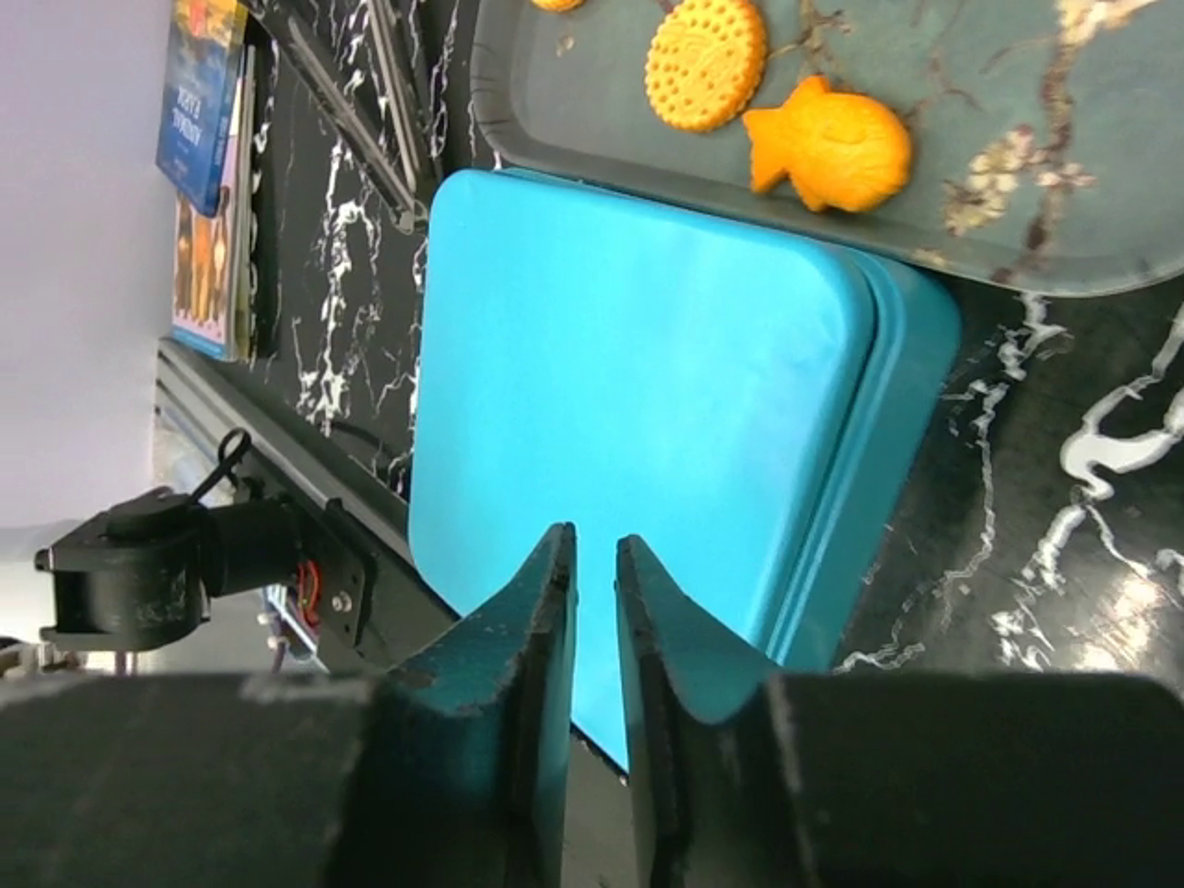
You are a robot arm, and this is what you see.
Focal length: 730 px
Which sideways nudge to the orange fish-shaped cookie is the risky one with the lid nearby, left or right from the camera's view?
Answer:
left
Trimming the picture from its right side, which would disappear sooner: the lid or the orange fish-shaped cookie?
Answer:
the orange fish-shaped cookie
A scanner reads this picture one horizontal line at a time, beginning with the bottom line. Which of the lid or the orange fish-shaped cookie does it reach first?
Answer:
the lid
